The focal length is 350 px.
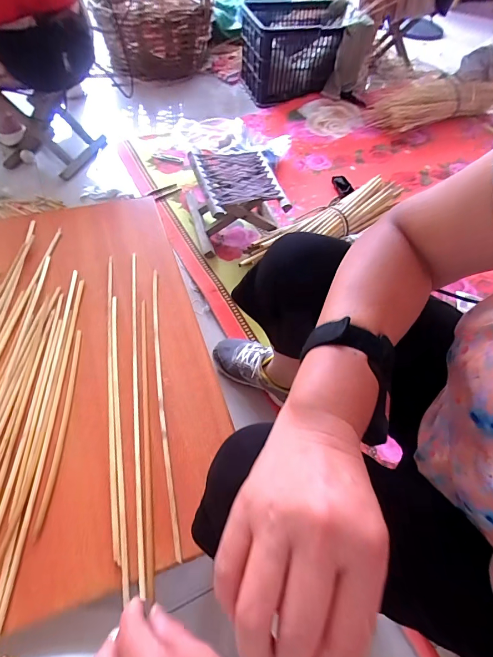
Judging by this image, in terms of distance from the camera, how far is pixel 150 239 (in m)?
0.721

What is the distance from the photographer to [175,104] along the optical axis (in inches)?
63.54

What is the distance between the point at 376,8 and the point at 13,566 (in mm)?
2110

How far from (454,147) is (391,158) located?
28.7 cm

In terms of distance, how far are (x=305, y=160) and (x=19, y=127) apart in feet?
3.238

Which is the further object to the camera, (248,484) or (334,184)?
(334,184)

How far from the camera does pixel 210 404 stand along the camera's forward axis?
529 millimetres

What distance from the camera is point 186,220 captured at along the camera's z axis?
3.620 feet

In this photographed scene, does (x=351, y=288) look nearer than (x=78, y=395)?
Yes

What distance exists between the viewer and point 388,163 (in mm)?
1335

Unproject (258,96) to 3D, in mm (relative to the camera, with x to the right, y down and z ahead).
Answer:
(55, -1018, 1528)

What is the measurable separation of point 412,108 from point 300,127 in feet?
1.566

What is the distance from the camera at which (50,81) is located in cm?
100.8

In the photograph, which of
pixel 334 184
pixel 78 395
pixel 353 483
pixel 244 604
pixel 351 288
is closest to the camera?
pixel 244 604

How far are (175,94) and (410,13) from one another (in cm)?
118.9

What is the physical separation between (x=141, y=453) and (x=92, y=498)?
7.5 centimetres

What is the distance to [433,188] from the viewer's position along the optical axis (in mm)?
304

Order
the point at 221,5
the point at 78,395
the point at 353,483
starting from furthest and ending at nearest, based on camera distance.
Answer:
1. the point at 221,5
2. the point at 78,395
3. the point at 353,483

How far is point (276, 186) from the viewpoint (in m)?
0.955

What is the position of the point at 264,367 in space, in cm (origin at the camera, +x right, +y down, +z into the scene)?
(3.7, 8.0, 71.6)

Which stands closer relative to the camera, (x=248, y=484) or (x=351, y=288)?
(x=248, y=484)

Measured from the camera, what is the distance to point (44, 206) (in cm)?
109.8

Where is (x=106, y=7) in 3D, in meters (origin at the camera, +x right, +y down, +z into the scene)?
(-0.559, -1.281, 1.390)
